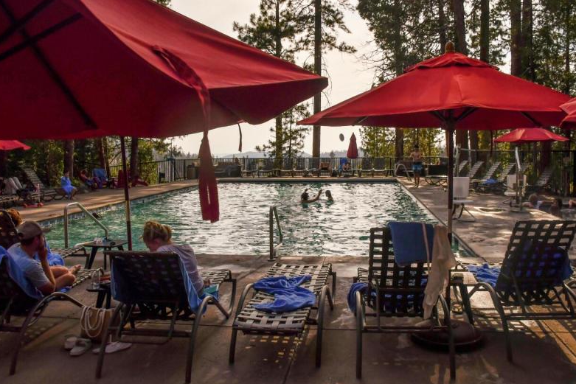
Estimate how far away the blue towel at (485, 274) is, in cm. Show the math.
Edge pixels: (465, 266), (498, 276)
Actual size ≈ 32.9 cm
Apparent size = sqrt((498 - 465)^2 + (276 - 266)^2) = 34 px
Focal length ≈ 520 px
Depth = focal length * actual size / apparent size = 520 * 32.9 / 34 = 503.2 cm
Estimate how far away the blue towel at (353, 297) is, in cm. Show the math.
Edge pixels: (365, 282), (351, 312)
Actual size ≈ 26.8 cm
Apparent size = sqrt((365 - 351)^2 + (312 - 282)^2) = 33 px
Depth = focal length * actual size / apparent size = 520 * 26.8 / 33 = 422.3 cm
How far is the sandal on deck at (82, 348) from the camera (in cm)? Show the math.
Edge pixels: (69, 347), (91, 347)
Actual size ≈ 16.6 cm
Apparent size = 91 - 69 = 22 px
Depth = focal length * actual size / apparent size = 520 * 16.6 / 22 = 392.4 cm
